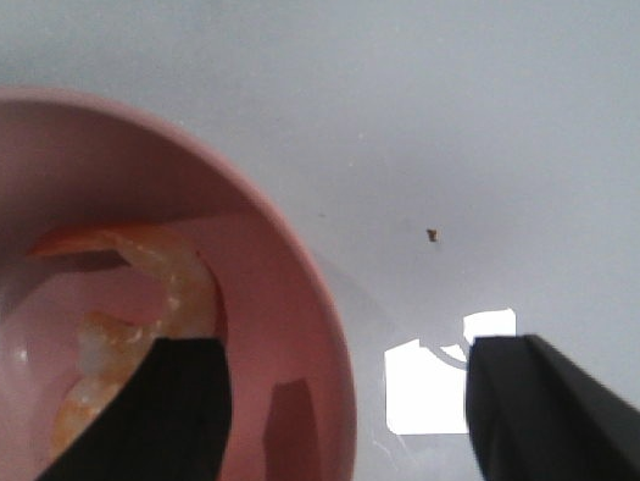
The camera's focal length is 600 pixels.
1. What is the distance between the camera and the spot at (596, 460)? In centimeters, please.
Maybe 8.1 cm.
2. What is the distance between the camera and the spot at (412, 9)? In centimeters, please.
Maybe 18.0 cm.
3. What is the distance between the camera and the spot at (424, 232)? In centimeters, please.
Maybe 18.6 cm.
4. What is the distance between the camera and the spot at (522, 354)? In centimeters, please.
Maybe 10.5 cm.
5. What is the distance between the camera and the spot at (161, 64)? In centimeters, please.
Maybe 18.2 cm.
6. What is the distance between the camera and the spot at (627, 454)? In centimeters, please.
Maybe 7.6 cm.
